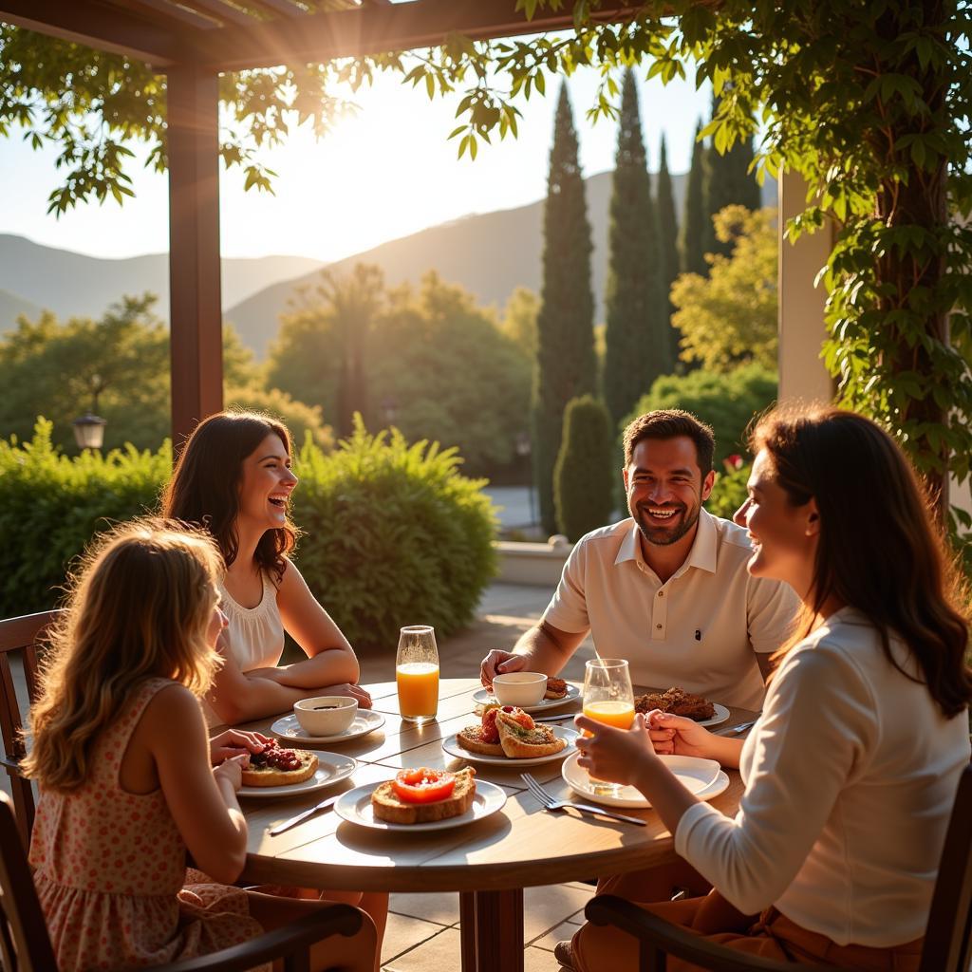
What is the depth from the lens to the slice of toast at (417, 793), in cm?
170.5
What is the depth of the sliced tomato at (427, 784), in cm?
173.4
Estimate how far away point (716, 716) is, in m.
2.238
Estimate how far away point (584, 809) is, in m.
1.801
